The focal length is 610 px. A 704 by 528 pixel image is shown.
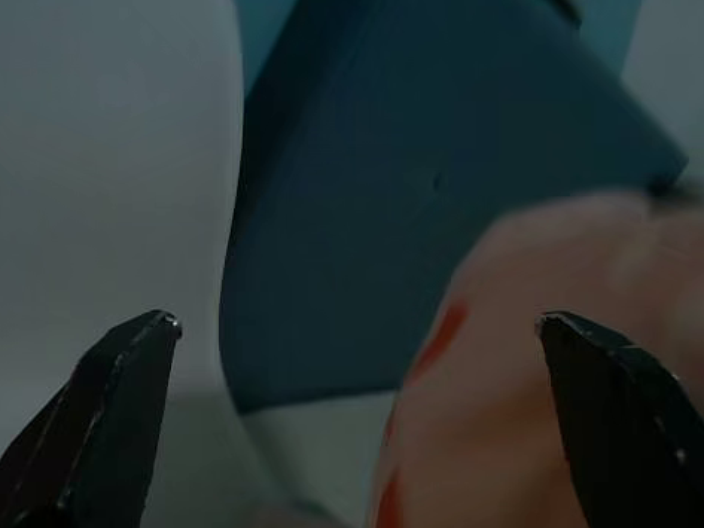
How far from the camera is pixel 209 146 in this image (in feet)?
1.524

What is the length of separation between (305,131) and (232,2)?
0.387 feet

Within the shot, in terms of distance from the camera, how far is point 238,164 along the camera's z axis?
0.503 metres

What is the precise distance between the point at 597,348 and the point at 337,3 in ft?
1.557

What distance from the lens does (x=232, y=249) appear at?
1.749 feet

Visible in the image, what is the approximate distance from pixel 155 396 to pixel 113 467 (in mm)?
18

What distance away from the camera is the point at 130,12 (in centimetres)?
39.5

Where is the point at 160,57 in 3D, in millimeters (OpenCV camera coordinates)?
(-135, -146, 418)

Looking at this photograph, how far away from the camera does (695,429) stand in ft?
0.258

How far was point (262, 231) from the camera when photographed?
1.777 feet

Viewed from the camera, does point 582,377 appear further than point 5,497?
Yes

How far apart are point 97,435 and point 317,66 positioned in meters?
0.479

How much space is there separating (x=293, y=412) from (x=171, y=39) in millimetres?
490

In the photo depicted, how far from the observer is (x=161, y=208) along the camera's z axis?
1.490 ft

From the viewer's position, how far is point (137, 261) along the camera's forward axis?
17.95 inches

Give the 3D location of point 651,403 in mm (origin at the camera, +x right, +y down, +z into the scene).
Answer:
(39, 18, 81)

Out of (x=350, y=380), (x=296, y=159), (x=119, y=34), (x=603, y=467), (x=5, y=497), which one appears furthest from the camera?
(x=350, y=380)

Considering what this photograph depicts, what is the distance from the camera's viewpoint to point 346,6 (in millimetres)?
502

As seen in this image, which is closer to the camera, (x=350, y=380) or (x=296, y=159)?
(x=296, y=159)

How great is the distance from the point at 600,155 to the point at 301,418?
55.1cm

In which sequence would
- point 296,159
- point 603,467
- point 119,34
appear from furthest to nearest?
point 296,159 > point 119,34 > point 603,467

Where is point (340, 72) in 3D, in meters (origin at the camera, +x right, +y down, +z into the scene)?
(-0.010, -0.160, 0.504)

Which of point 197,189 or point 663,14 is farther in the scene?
point 663,14
